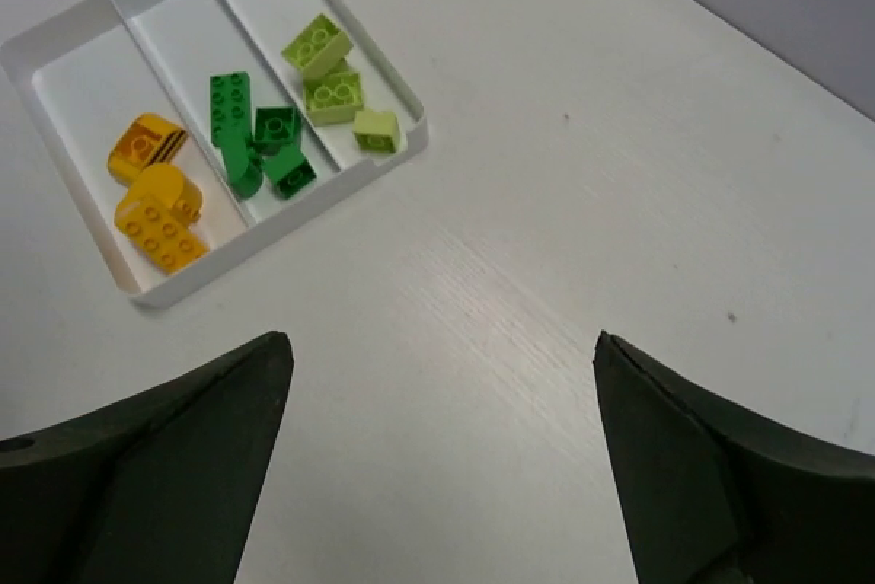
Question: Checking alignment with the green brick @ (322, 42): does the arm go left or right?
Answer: Going by the photo, left.

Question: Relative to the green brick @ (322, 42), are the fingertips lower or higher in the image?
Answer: In the image, the fingertips appear lower than the green brick @ (322, 42).

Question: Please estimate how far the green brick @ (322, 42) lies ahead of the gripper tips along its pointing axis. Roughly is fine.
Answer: The green brick @ (322, 42): 35 cm.

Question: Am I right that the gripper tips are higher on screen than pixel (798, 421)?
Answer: Yes.

